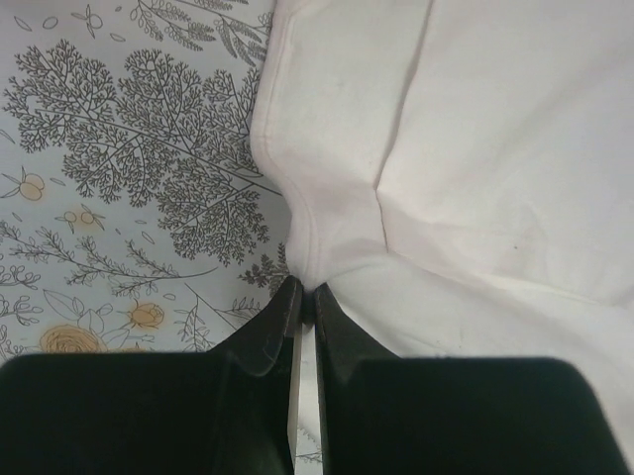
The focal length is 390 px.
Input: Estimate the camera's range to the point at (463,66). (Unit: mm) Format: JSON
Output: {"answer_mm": 189}
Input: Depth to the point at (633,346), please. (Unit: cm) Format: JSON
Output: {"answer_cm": 25.9}
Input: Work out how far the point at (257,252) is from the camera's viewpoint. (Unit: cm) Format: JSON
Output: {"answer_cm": 22.3}
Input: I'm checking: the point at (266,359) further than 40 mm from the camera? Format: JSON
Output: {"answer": true}
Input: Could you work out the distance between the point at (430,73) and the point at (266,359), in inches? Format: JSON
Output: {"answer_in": 6.7}
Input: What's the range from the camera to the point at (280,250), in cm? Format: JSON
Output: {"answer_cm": 22.3}
